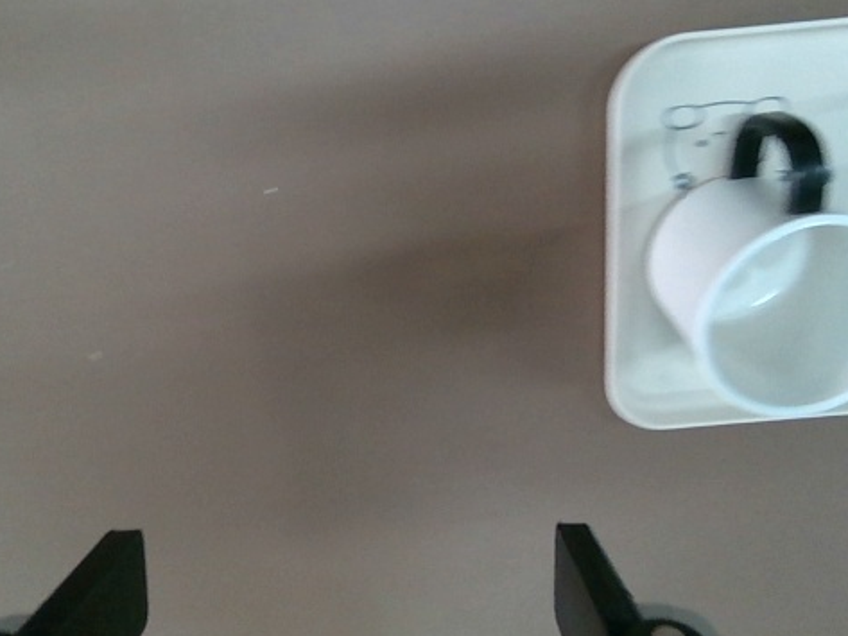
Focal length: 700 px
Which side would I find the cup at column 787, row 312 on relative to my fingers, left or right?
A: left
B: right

B

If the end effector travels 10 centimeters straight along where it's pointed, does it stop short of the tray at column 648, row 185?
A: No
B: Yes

B

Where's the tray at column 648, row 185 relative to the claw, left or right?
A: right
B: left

A

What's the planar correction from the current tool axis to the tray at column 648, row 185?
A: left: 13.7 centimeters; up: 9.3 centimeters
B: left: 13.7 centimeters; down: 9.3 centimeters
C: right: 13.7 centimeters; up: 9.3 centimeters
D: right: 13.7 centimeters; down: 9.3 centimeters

C

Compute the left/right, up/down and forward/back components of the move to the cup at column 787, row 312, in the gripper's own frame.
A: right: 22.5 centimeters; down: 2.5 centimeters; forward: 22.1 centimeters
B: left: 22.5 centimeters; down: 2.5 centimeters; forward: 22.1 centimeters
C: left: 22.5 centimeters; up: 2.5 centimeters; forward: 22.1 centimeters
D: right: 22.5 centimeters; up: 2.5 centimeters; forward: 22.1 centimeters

D

